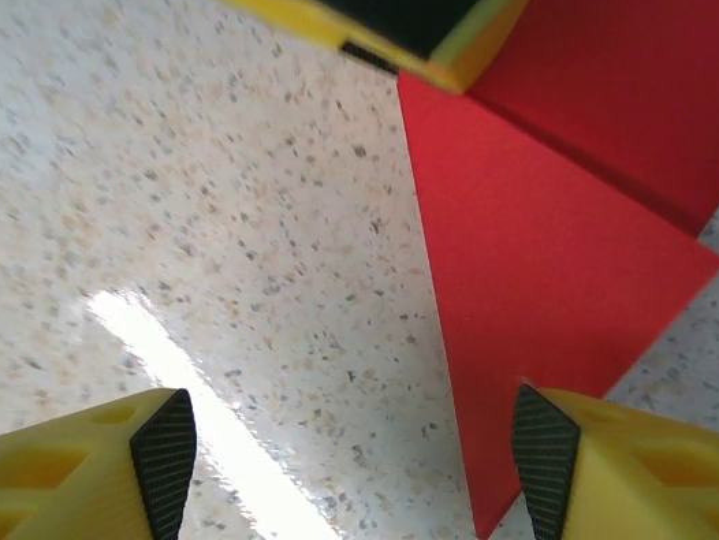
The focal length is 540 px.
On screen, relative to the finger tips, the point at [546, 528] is lower.
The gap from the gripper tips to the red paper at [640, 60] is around 13 cm.
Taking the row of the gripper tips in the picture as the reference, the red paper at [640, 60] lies above it.
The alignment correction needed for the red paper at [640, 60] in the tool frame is 8 cm to the right and 4 cm up.
